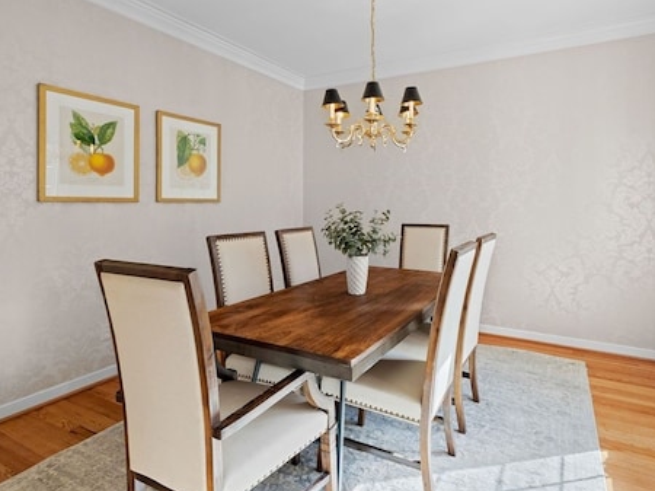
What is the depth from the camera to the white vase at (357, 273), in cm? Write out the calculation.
Edge pixels: (357, 255), (357, 296)
Real size across the line of sight ≈ 22.6 cm
Apparent size = 296 - 255 = 41 px
Focal length ≈ 410 px
Depth = focal length * real size / apparent size = 410 * 22.6 / 41 = 226.0 cm
